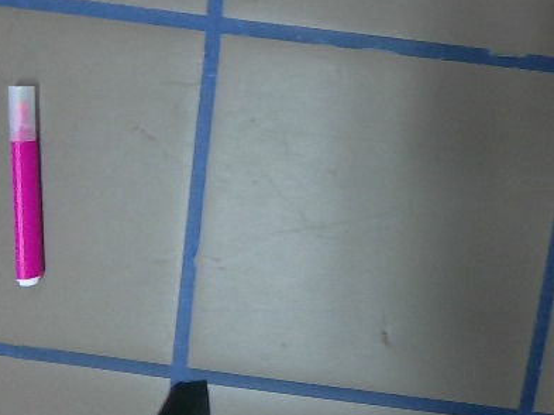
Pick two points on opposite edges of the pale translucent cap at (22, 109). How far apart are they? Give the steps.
Actual size ≈ 3.5 cm
Edge pixels: (22, 86), (22, 140)
Size in pixels = 140 - 86 = 54 px
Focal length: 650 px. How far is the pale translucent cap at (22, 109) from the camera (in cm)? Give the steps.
Distance from the camera = focal length · actual size / size in pixels = 650 · 3.5 / 54 = 42.1 cm
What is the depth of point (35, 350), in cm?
45.8
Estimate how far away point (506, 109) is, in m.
0.422
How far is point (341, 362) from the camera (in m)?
0.450
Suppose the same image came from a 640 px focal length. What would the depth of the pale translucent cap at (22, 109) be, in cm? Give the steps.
Distance from the camera = focal length · actual size / size in pixels = 640 · 3.5 / 54 = 41.5 cm
